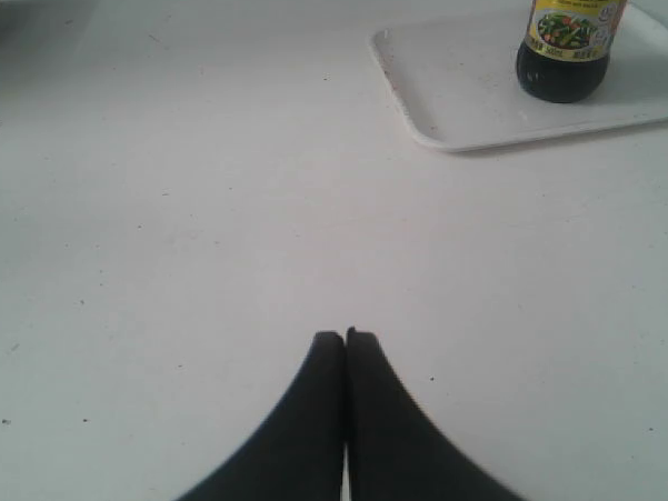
Can you tell if the tray at pixel 462,83 is more than 0.9 metres away from the camera? Write 1 for yes and 0 for no. Answer: 0
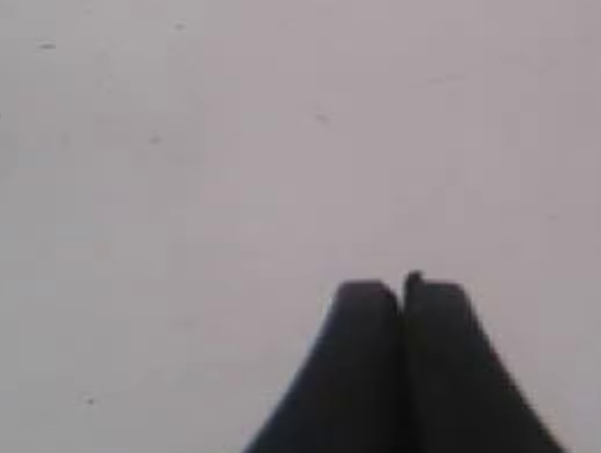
Can you tell if point 309,391 is more than 0.06 metres away from the camera? Write 1 for yes and 0 for no. Answer: 1
